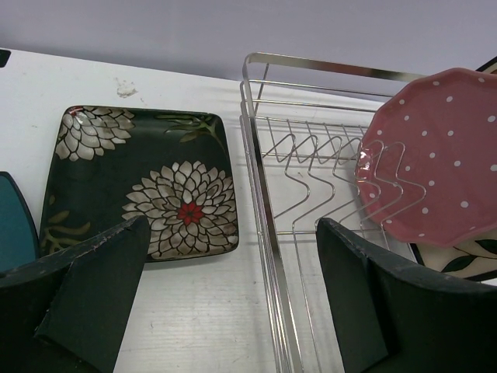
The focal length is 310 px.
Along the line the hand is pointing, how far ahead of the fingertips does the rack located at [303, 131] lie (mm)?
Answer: 279
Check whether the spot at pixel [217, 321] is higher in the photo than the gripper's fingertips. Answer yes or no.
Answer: no
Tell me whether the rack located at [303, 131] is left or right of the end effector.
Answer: right
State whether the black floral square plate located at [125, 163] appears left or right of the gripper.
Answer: left
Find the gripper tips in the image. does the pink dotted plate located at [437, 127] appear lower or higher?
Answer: higher
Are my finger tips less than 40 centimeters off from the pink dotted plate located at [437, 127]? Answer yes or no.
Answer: yes
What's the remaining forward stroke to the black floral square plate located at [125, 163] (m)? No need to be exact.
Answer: 0.17
